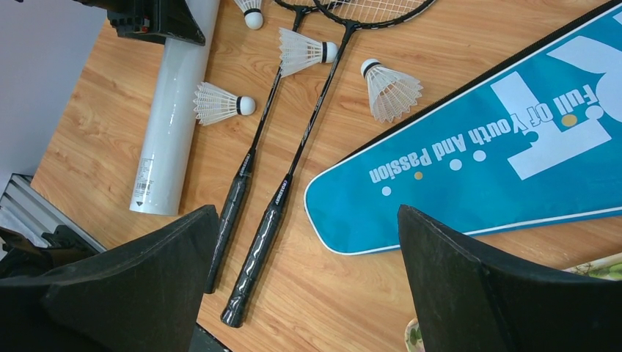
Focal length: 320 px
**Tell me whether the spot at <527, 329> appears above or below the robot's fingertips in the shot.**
below

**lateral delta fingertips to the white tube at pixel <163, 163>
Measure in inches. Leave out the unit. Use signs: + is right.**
-7.8

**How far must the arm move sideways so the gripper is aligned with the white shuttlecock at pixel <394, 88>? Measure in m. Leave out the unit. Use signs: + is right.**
+0.100

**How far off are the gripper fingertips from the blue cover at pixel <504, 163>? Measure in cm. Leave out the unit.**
26.4

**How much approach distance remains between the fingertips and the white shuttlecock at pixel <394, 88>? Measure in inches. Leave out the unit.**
8.3

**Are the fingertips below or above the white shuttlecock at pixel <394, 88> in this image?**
below

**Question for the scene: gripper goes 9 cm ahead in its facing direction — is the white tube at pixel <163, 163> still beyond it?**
yes

